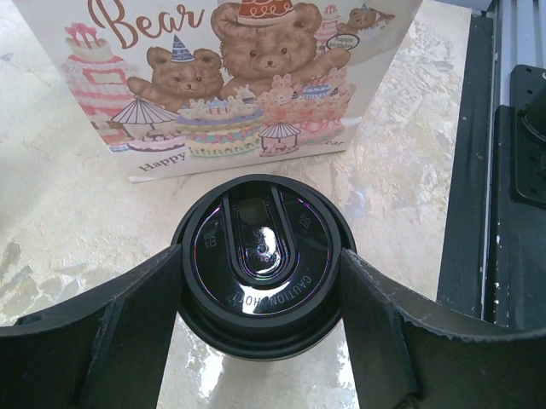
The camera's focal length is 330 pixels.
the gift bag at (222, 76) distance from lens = 21.1 cm.
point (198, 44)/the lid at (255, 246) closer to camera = The lid at (255, 246).
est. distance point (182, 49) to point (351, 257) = 15.0 cm.
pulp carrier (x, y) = No pulp carrier in this image.
